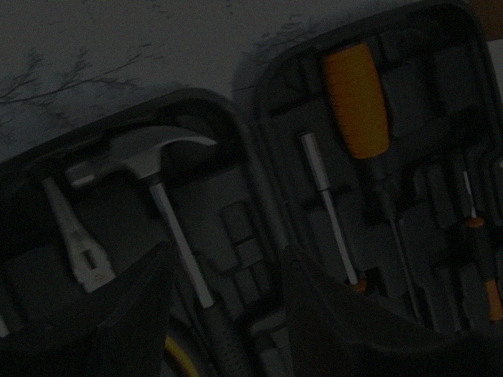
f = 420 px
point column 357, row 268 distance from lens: 0.257 meters
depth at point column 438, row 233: 0.274 meters
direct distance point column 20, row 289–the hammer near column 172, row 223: 0.079 meters
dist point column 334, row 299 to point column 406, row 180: 0.193 meters
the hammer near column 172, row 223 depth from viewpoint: 0.215 meters
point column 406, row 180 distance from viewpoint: 0.268 meters
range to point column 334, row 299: 0.094 meters
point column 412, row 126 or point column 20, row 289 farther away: Point column 412, row 126
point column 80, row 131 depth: 0.196 meters
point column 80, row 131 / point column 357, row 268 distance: 0.173 meters
